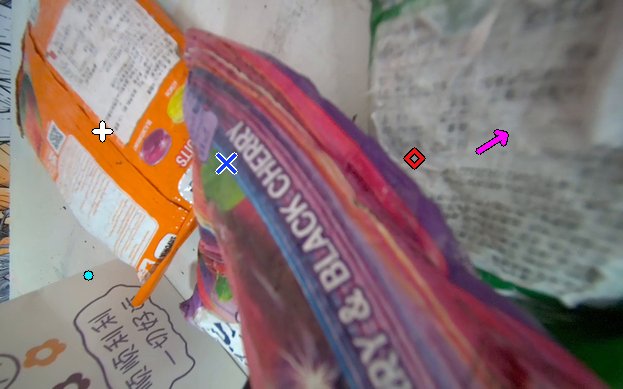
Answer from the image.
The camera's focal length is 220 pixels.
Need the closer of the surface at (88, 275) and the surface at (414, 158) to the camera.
the surface at (414, 158)
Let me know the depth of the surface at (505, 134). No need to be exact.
about 5 cm
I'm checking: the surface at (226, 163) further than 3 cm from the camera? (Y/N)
Y
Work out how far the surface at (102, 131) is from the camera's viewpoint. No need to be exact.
about 10 cm
